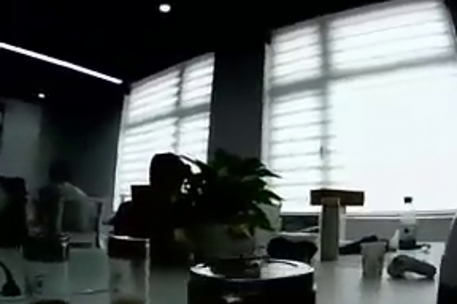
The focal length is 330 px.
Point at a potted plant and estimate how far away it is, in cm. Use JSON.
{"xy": [229, 198], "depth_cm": 101.5}
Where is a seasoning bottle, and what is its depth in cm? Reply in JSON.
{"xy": [126, 250], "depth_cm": 36.6}
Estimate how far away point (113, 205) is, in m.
4.068
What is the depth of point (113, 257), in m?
0.366
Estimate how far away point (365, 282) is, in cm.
72.4
